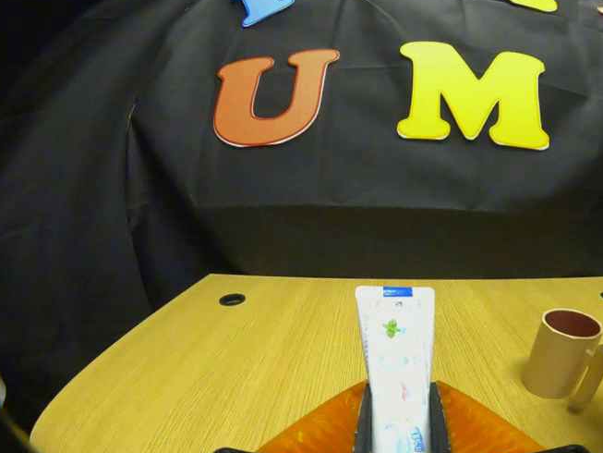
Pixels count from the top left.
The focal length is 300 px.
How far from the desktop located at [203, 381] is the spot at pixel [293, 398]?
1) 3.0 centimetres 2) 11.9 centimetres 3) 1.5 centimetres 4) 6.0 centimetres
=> 2)
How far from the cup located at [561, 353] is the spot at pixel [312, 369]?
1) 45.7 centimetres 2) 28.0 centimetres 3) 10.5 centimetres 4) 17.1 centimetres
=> 2)
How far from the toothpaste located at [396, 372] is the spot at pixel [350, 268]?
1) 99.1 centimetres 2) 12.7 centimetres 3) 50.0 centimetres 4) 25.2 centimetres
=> 3)
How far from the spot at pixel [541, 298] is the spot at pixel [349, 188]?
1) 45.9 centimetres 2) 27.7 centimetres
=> 1)
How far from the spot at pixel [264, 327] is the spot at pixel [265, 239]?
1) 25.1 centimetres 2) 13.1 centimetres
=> 1)
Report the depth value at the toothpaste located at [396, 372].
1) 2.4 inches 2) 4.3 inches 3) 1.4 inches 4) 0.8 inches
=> 2)
